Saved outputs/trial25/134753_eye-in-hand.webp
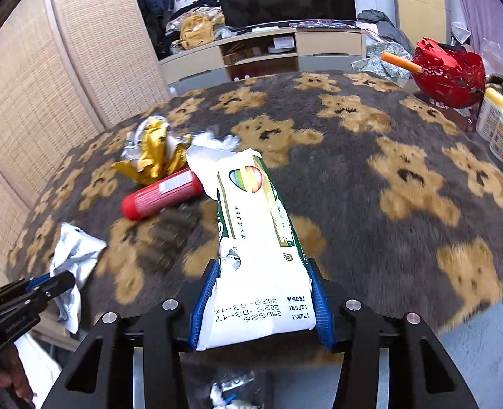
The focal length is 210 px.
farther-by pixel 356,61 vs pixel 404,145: 894mm.
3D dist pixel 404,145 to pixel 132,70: 1064mm.
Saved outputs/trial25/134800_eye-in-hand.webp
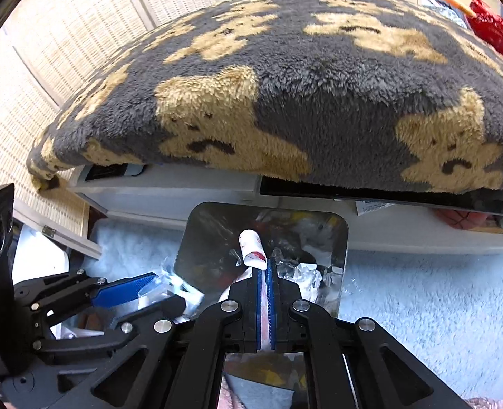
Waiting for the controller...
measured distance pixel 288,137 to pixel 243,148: 38mm.
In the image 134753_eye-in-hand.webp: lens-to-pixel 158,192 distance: 200mm.
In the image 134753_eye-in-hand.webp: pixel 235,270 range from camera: 88mm.
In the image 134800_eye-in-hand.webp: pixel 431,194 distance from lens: 199mm.
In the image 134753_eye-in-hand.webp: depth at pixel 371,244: 142mm.
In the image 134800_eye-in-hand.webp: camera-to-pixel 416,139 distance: 101mm.
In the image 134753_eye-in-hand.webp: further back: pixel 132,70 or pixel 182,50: Pixel 182,50.
